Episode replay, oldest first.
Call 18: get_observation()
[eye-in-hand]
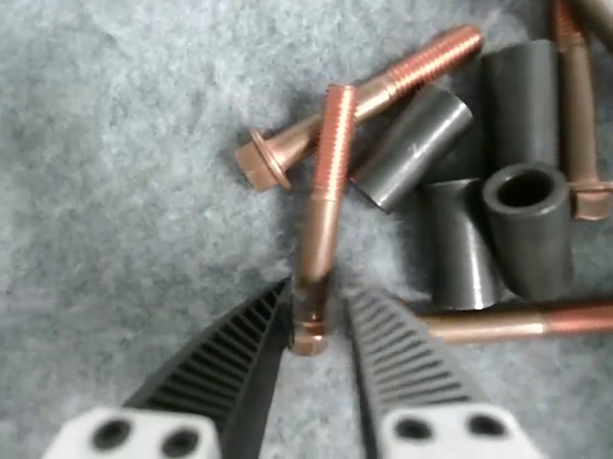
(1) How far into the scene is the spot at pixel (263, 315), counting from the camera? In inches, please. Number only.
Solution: 4.7
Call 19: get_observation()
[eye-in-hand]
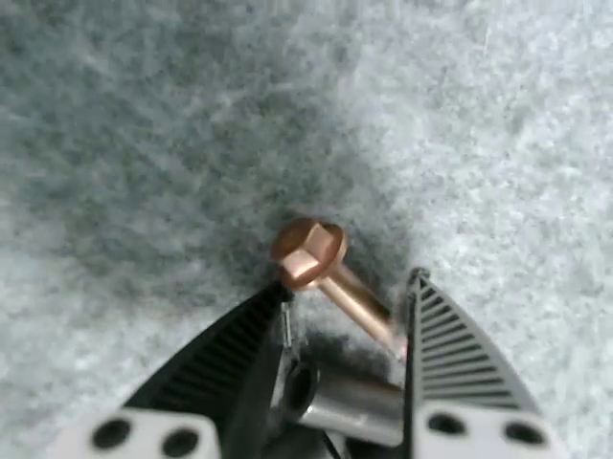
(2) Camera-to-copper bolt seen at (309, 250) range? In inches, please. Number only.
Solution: 4.1
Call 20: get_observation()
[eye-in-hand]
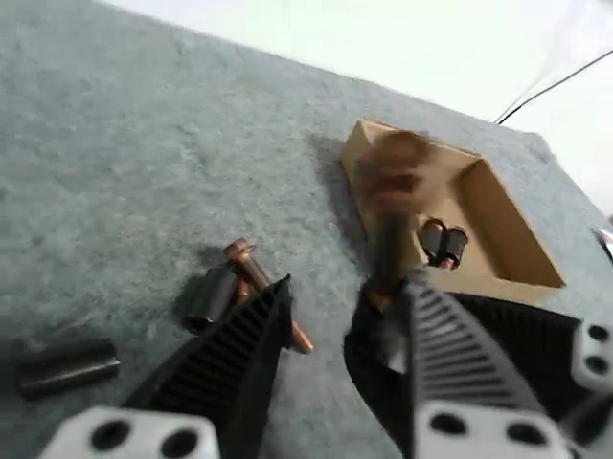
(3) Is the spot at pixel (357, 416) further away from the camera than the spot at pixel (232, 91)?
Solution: No
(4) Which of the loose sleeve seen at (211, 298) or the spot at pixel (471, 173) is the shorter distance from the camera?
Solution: loose sleeve seen at (211, 298)
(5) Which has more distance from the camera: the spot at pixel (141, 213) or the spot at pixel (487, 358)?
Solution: spot at pixel (141, 213)
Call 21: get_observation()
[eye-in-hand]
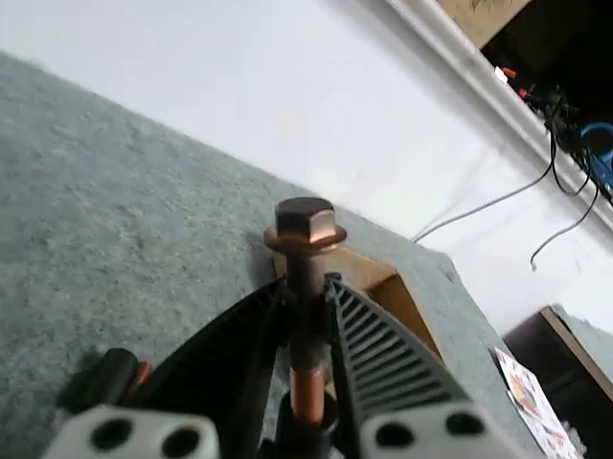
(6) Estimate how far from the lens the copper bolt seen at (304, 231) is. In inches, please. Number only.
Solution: 4.1
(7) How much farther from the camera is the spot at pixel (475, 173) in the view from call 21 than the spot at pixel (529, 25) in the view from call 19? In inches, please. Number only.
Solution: 22.3
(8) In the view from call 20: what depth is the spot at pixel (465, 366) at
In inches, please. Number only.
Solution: 3.4
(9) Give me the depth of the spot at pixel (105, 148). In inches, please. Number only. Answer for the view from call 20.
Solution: 9.7
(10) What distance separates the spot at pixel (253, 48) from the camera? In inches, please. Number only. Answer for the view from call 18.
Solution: 5.1
